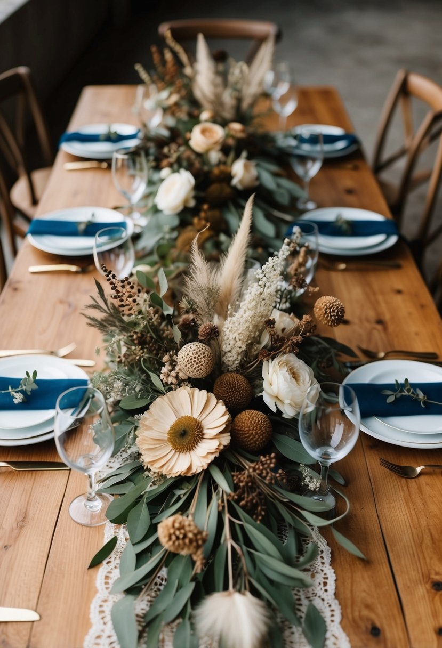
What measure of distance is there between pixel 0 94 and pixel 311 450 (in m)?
1.96

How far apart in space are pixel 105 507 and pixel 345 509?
38 centimetres

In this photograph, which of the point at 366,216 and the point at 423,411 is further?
the point at 366,216

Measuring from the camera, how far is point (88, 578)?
2.93ft

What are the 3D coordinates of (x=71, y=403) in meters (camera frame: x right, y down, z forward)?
(-0.21, 0.11, 0.89)

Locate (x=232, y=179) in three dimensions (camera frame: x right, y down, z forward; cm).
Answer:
(3, -41, 178)

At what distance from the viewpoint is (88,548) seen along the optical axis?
3.08 ft

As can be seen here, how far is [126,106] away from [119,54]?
3.42m

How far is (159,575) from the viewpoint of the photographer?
2.90ft

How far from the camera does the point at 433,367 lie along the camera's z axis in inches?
50.2

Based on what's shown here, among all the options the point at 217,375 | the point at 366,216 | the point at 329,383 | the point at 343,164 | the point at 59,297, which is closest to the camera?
the point at 329,383

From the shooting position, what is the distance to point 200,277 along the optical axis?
3.35 ft

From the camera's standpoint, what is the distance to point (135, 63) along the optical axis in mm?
5406

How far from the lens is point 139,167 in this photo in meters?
1.67

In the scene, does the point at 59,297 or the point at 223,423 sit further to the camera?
the point at 59,297

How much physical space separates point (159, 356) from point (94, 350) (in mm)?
286

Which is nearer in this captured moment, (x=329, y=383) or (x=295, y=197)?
(x=329, y=383)

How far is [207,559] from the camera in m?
0.87

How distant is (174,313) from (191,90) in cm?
130

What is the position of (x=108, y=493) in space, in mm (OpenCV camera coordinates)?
(-176, 265, 985)

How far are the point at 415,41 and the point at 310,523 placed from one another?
664 cm

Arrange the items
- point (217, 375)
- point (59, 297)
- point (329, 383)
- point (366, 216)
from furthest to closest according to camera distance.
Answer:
point (366, 216) > point (59, 297) > point (217, 375) > point (329, 383)

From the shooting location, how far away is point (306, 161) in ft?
6.03
